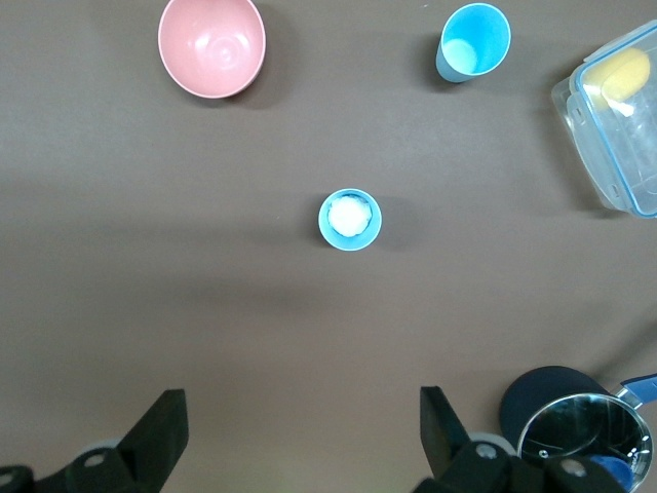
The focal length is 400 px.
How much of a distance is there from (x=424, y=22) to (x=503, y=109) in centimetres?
15.5

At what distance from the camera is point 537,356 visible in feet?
1.91

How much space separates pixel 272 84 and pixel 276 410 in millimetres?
486

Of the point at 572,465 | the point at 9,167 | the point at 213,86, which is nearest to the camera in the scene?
the point at 572,465

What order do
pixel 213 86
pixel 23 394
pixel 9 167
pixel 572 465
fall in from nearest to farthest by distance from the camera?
pixel 572 465
pixel 213 86
pixel 9 167
pixel 23 394

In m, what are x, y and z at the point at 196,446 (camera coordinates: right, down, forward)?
(-0.219, 0.323, 0.643)

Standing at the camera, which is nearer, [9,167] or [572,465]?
[572,465]

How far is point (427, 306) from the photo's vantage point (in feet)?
1.91

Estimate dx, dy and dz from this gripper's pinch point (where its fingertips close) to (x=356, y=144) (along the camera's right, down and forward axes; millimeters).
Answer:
(46, -203, 385)

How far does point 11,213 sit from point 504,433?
813 mm

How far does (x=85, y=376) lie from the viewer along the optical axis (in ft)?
2.08

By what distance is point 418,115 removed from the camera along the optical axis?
21.13 inches

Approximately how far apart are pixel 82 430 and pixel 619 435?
81.8 centimetres

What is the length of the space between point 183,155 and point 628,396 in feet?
2.27

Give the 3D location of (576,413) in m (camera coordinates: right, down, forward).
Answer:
(0.347, 0.234, 0.557)

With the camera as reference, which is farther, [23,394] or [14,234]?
[23,394]

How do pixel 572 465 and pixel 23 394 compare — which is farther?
pixel 23 394

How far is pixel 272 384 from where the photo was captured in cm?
61.7

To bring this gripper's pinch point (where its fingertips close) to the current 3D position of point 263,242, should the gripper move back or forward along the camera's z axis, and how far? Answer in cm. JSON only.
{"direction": "forward", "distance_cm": 41.6}

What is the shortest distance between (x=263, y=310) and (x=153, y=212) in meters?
0.22

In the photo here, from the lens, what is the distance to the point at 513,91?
524 mm

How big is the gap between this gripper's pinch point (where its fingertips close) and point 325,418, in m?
0.50

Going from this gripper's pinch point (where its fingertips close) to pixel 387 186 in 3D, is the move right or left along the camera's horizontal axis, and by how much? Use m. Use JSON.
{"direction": "right", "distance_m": 0.090}

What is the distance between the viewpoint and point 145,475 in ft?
0.38

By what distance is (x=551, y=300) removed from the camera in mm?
568

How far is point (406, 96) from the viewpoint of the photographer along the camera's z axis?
1.749 ft

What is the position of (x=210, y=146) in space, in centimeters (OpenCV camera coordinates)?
(-17.0, -14.4, 56.1)
